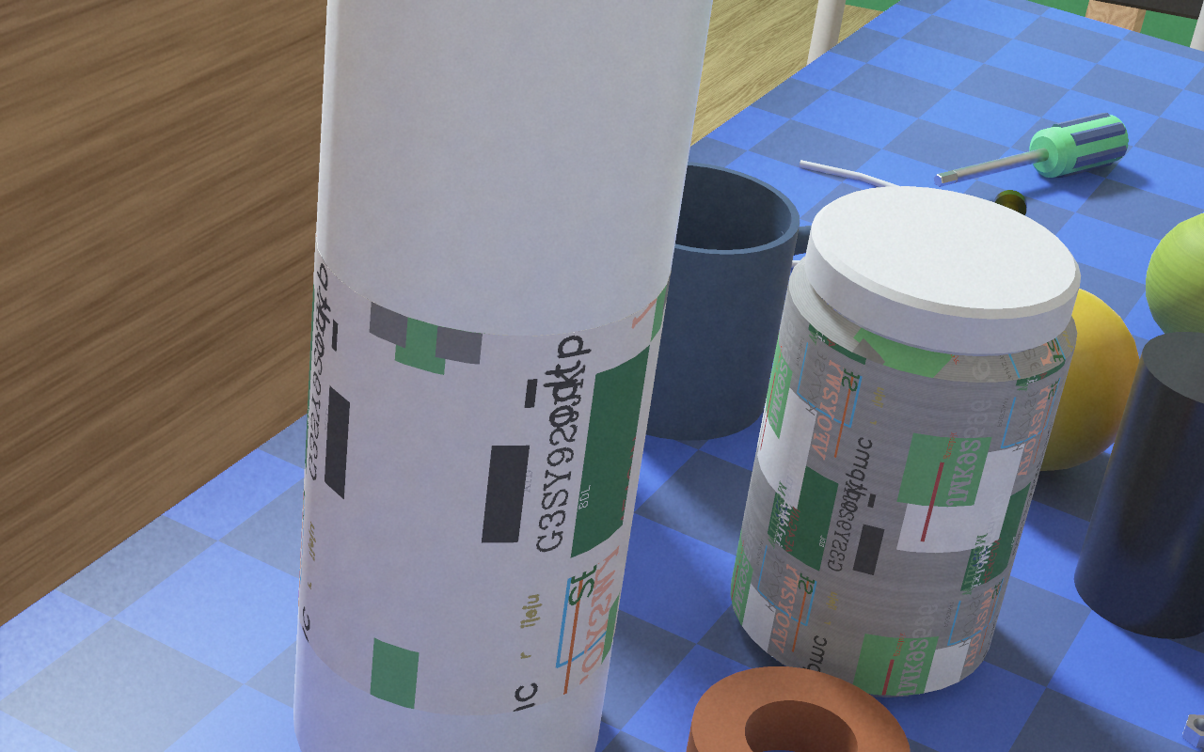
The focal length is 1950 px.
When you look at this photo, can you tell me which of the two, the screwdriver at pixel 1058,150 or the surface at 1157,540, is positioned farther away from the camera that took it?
screwdriver at pixel 1058,150
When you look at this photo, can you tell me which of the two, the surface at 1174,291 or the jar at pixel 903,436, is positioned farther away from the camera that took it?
surface at 1174,291
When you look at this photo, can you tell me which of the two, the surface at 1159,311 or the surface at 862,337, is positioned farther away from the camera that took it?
surface at 1159,311
